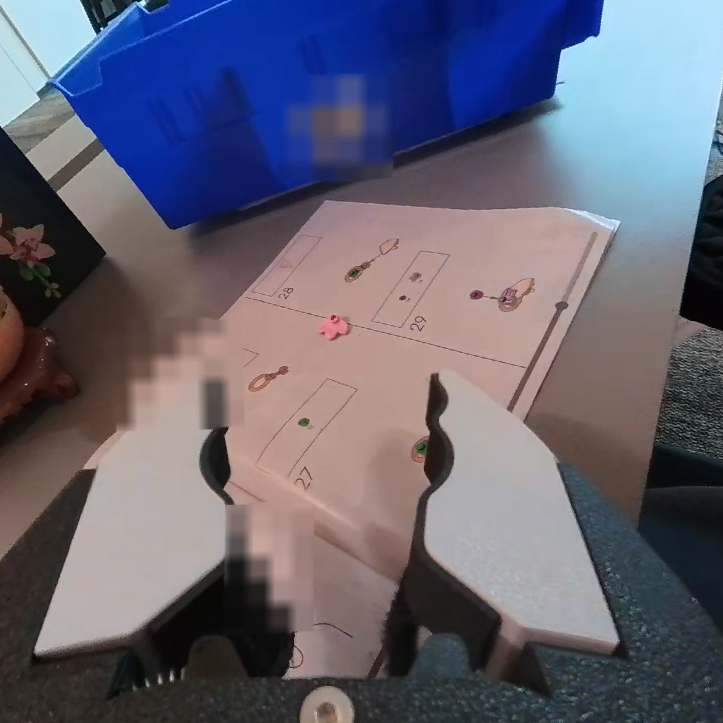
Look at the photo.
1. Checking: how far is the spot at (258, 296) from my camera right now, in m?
0.274 m
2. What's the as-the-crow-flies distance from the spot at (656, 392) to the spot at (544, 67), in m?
0.219 m
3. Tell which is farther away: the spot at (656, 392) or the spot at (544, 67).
The spot at (544, 67)
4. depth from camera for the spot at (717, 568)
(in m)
0.211 m
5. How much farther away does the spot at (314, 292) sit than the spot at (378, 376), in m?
0.053 m
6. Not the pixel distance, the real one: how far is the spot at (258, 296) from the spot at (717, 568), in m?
0.270 m
